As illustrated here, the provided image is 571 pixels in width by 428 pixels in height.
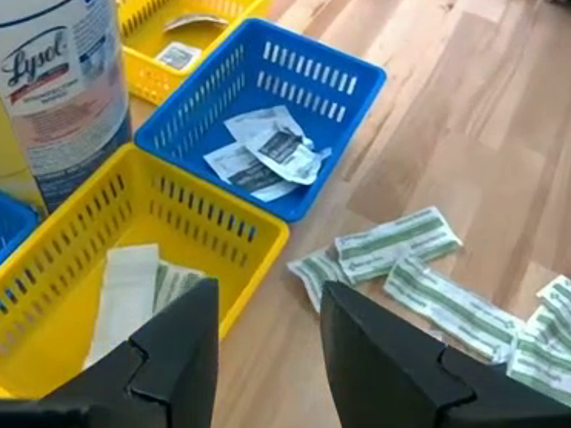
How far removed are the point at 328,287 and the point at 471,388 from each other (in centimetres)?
4.3

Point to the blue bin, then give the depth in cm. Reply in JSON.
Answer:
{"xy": [265, 103], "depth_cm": 40.1}

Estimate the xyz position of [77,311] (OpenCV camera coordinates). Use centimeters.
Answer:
(-12.4, 5.8, 28.4)

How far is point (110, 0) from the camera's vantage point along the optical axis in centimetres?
22.7

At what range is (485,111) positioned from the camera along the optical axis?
439 mm

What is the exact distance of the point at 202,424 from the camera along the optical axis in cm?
7.8

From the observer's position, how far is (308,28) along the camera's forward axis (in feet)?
1.555

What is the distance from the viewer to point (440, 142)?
41.2cm

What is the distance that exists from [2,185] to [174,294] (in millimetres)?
116

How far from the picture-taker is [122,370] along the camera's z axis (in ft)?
0.209

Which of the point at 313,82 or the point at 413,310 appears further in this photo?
the point at 313,82

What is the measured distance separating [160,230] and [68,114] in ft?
0.355

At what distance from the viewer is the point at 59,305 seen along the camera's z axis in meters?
0.283

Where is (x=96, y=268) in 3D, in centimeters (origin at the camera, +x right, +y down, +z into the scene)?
(-11.9, 3.4, 30.2)

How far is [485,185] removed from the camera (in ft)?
1.289

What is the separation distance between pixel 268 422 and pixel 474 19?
0.436 m

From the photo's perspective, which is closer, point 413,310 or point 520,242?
point 413,310

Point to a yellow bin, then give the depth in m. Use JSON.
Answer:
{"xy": [65, 290], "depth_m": 0.285}

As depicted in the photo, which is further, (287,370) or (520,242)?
(520,242)
